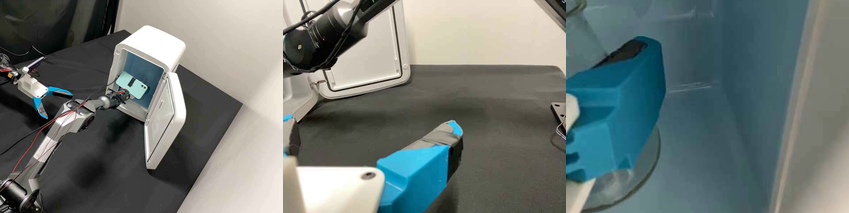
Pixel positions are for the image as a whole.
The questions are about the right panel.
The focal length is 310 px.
1. Is pixel column 816, row 169 in excess of 10 in from the lens? Answer yes or no.
No
2. How far apart, point to point, are pixel column 780, row 129 and pixel column 739, row 201? (Unit: inches)
About 2.6 in
3. dist pixel column 816, row 169 to pixel column 827, row 88? (Unit: inches)
About 1.3 in
4. How far apart, point to point, are pixel column 726, row 125 and pixel column 845, row 114? (Unit: inches)
About 5.2 in
5. Out of pixel column 780, row 129 and pixel column 726, row 125, which is closer in?
Pixel column 780, row 129
6. Pixel column 739, row 201 vs pixel column 845, row 114: is the first one farther from the camera? Answer yes or no.
Yes
7. What's the z-distance of pixel column 818, row 140 from the camera? (Unit: inches)
About 4.4 in
8. Tell me the distance from the camera to pixel column 827, row 88. (Unit: inches)
About 3.9 in
